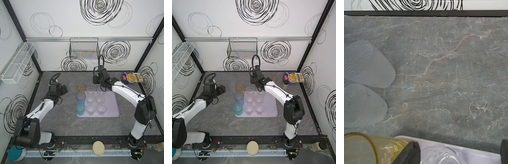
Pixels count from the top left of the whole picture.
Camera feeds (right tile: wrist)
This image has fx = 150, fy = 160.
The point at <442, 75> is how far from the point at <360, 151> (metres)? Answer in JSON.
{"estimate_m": 0.202}

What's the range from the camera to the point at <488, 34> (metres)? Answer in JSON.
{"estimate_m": 0.334}

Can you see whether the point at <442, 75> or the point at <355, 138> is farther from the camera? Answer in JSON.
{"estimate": "point at <442, 75>"}

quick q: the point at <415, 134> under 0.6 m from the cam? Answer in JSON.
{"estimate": true}

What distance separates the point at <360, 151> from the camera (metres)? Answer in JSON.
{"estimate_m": 0.204}

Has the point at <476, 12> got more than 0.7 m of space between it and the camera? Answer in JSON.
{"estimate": false}

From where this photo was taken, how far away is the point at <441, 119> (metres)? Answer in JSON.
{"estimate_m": 0.317}

